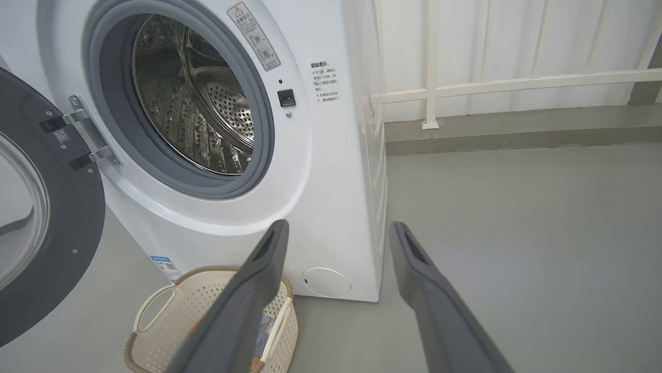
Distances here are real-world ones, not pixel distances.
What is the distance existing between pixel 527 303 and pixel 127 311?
3.132 ft

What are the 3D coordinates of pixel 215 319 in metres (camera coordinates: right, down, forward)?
(-0.027, 0.031, 0.059)

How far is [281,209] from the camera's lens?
18.21 inches

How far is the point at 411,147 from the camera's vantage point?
1.087 metres

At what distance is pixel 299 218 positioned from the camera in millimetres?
445

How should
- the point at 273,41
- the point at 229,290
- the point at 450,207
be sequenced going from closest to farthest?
the point at 229,290
the point at 273,41
the point at 450,207

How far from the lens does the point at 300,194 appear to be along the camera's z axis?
0.416m

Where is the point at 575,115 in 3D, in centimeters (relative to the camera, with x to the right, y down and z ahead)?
(98.4, -28.0, 97.4)

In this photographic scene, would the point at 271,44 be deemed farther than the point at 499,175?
No

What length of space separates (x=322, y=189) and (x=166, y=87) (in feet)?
1.624

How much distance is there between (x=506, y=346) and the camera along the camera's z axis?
1.434ft

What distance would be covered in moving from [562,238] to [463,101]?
720 millimetres

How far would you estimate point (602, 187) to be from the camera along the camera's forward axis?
2.365 ft

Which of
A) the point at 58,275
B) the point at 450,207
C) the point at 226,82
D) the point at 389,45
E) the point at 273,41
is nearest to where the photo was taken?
the point at 273,41

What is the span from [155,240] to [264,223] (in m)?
0.311

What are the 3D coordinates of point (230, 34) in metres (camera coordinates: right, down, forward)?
(-0.123, -0.190, 0.317)

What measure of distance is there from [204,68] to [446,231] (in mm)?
782

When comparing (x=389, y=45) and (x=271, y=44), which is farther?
(x=389, y=45)

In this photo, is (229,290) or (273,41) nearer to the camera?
(229,290)

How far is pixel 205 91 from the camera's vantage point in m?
0.712

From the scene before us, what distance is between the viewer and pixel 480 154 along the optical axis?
3.334 ft

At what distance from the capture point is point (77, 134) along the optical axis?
1.407ft

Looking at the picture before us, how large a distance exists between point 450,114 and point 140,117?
115.5 centimetres
